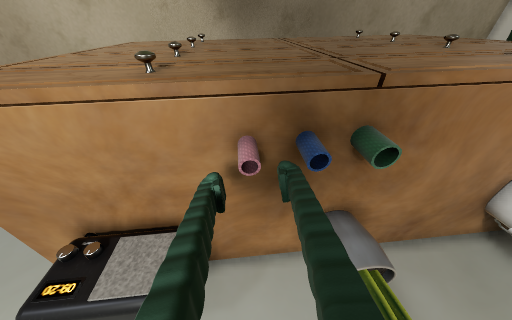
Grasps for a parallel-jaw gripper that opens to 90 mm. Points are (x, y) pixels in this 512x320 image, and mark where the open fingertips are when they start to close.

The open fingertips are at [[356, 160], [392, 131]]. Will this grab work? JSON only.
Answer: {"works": true}

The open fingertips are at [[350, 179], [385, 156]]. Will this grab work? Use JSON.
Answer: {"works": false, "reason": "slips"}

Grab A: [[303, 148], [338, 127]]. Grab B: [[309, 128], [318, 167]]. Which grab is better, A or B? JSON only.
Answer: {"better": "B", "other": "finger_hits_object"}

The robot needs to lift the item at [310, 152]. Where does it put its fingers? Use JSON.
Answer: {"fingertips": [[295, 159], [328, 140]]}

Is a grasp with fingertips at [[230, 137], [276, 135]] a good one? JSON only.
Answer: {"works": false, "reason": "slips"}

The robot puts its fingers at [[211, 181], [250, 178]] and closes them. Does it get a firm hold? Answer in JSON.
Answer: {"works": false, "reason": "misses"}

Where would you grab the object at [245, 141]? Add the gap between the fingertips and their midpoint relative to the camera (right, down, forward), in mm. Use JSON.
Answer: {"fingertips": [[230, 156], [265, 152]], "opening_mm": 53, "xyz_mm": [-12, -8, 281]}

